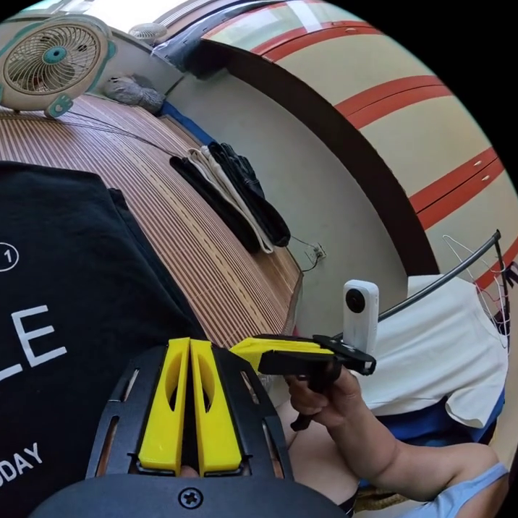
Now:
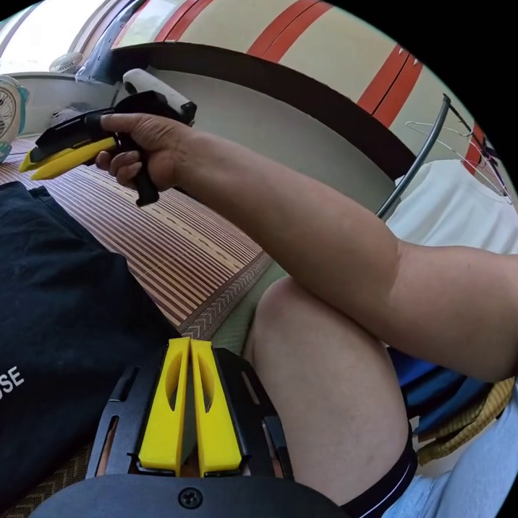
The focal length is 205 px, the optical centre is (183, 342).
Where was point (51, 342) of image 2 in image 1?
hidden
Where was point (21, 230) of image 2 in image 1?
[110, 269]
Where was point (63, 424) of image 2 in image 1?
hidden
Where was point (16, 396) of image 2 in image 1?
hidden
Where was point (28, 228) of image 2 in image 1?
[120, 270]
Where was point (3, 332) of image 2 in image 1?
hidden
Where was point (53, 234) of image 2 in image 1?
[152, 293]
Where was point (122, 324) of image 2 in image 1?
hidden
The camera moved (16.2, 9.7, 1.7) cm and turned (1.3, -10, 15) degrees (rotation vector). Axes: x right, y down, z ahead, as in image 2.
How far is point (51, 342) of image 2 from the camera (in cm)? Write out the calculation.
Match in image 1: hidden, so can't triangulate
Estimated depth ~ 15.7 cm
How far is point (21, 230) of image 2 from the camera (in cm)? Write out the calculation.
Match in image 1: (110, 269)
Lens distortion: too large to triangulate
Estimated depth ~ 20.0 cm
